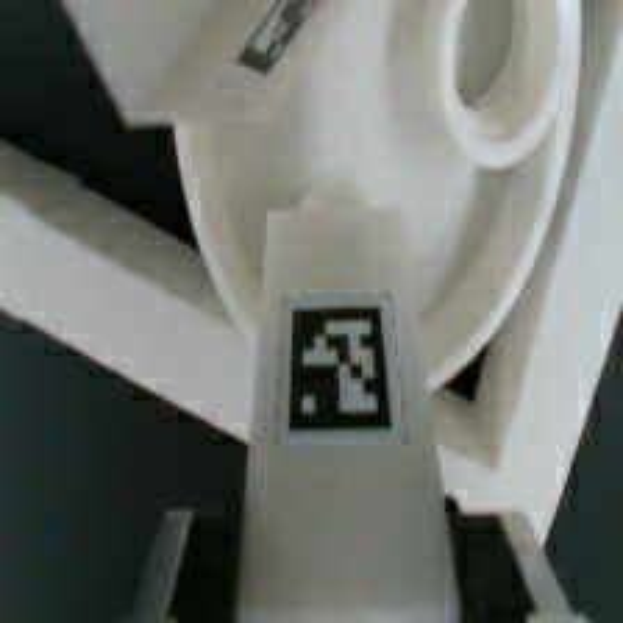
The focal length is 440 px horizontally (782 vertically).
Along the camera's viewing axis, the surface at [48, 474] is 19 centimetres out.
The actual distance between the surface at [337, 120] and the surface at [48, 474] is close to 15 centimetres.
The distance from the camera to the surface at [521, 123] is 12 centimetres.
